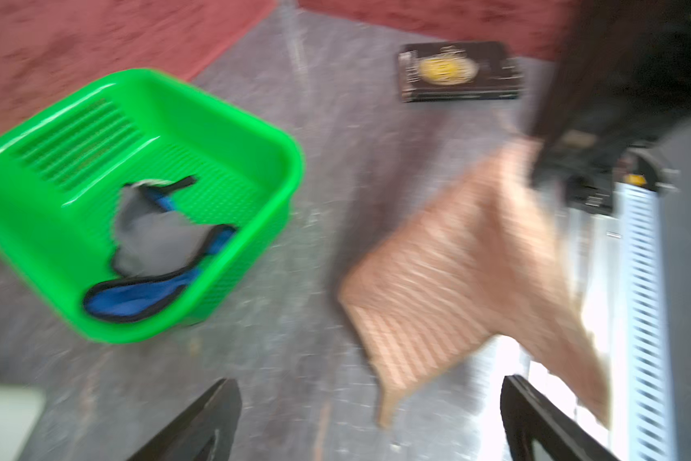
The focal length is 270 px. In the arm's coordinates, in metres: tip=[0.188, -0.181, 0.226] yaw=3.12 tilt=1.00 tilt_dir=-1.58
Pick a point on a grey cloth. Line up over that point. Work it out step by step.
Grey cloth: pixel (160, 240)
Spot straight below the gripper: (374, 400)
Gap right in the image ≈ -0.225 m
Gap up in the image ≈ 0.136 m
Image right, in the arm's axes = (cos(yaw), sin(yaw)) = (cos(3.12), sin(3.12)) = (-1.000, 0.022)
Image up, in the arm's axes = (-sin(yaw), cos(yaw)) = (-0.022, -1.000)
Move = gap right × image right + gap up × image up = -0.225 × (-1.000, 0.022) + 0.136 × (-0.022, -1.000) = (0.222, -0.141) m
Goal = tip + move = (0.188, -0.181) + (0.222, -0.141) = (0.410, -0.322) m
Length of the move = √(0.222² + (-0.141)²) = 0.263 m
Lined up already (within 0.02 m)? 0.263 ≥ 0.02, so no
